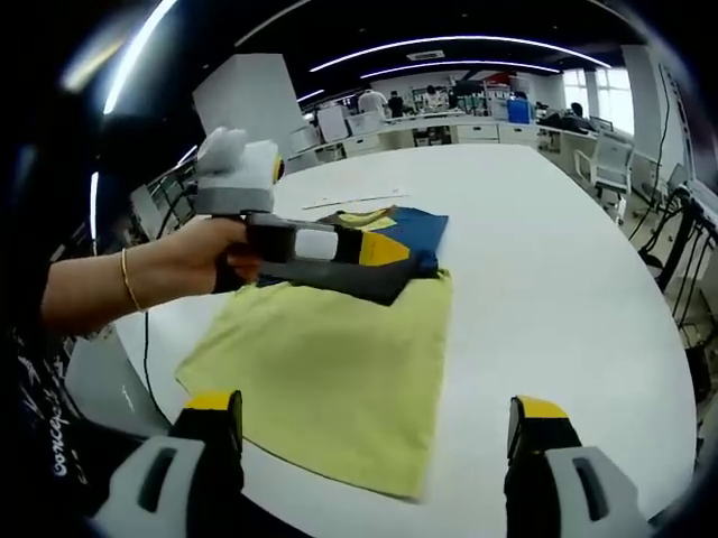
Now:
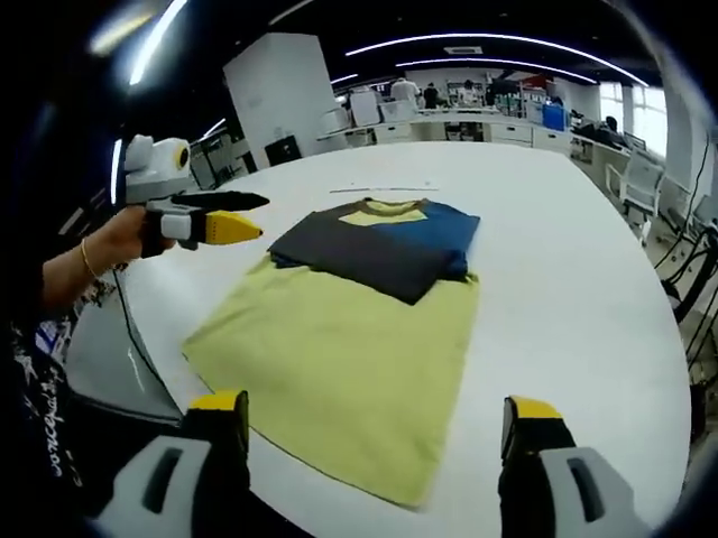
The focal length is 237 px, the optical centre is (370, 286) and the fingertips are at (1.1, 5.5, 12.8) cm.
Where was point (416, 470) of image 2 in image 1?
[408, 461]
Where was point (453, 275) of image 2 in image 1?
[425, 273]
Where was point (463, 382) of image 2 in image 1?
[444, 374]
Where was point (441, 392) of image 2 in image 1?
[424, 385]
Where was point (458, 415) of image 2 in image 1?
[442, 405]
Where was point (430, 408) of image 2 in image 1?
[414, 401]
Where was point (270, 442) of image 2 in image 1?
[265, 449]
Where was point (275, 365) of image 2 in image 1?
[264, 377]
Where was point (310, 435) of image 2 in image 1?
[301, 438]
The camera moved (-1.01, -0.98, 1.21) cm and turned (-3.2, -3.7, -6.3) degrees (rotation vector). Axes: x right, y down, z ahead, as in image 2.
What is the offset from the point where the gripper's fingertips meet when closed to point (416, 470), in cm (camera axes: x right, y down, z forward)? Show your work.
Match in image 1: (408, 461)
Lens distortion: too large to triangulate
Depth by eye ≈ 13.1 cm
Right of the camera ≈ 3.3 cm
Down from the camera ≈ 13.4 cm
Offset = (right, down, depth) − fingertips = (3.3, 13.4, 13.1) − (1.1, 5.5, 12.8) = (2.2, 7.9, 0.3) cm
Would the fingertips close on that exact spot? no
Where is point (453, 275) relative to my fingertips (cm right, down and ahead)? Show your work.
Match in image 1: (425, 273)
Lens distortion: too large to triangulate
Depth by eye ≈ 26.4 cm
Right of the camera ≈ 9.6 cm
Down from the camera ≈ -1.3 cm
Offset = (right, down, depth) − fingertips = (9.6, -1.3, 26.4) − (1.1, 5.5, 12.8) = (8.5, -6.8, 13.6) cm
Would the fingertips close on that exact spot? no
